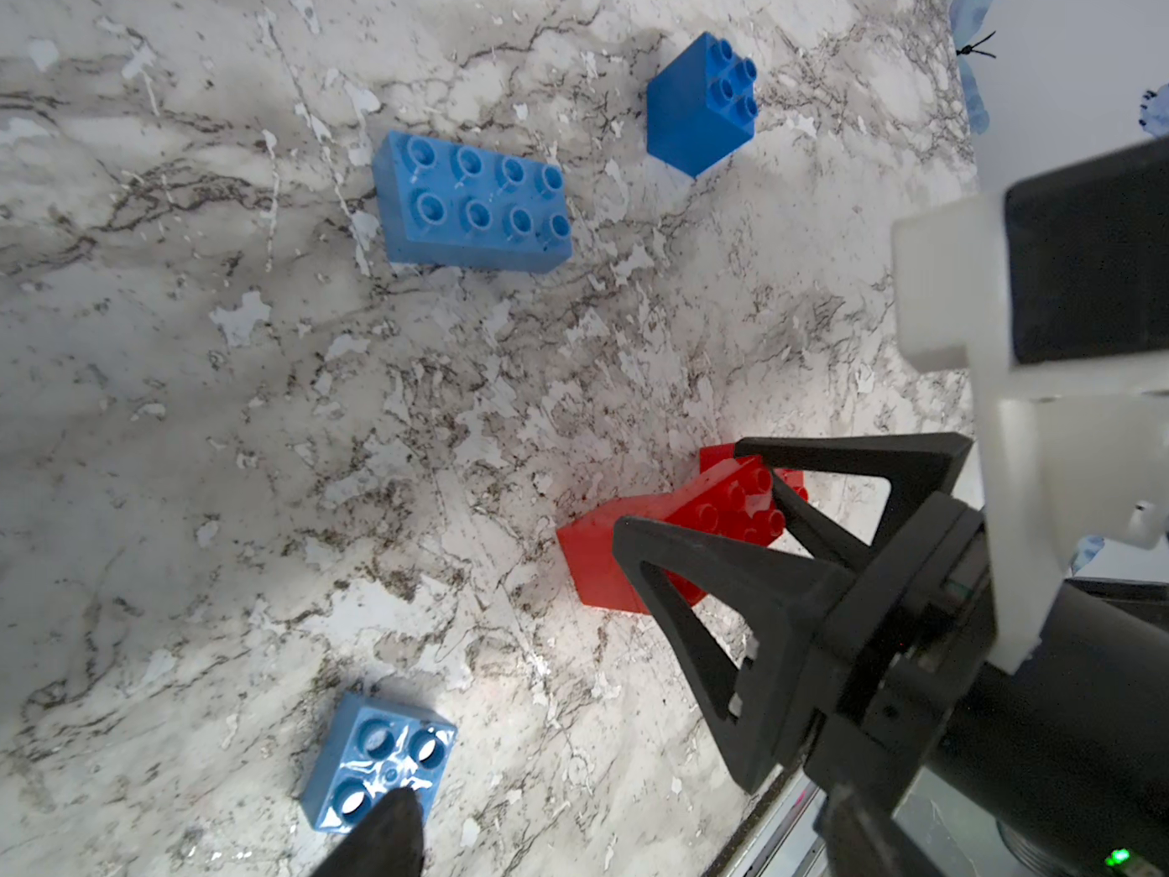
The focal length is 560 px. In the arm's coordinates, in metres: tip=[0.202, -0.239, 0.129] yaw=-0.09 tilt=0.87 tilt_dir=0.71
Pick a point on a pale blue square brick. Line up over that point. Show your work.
Pale blue square brick: pixel (369, 750)
Where the gripper would land: (386, 684)
Gap right in the picture ≈ -0.010 m
Gap up in the picture ≈ -0.013 m
Picture right, in the arm's axes = (cos(yaw), sin(yaw)) = (cos(-0.09), sin(-0.09)) = (0.996, -0.090)
Picture up, in the arm's axes = (-sin(yaw), cos(yaw)) = (0.090, 0.996)
Move = gap right * picture right + gap up * picture up = -0.010 * (0.996, -0.090) + (-0.013) * (0.090, 0.996) = (-0.011, -0.012) m
Goal = tip + move = (0.202, -0.239) + (-0.011, -0.012) = (0.191, -0.251) m
Length of the move = sqrt((-0.011)^2 + (-0.012)^2) = 0.016 m
Lined up already (within 0.02 m)? 0.016 < 0.02, so yes
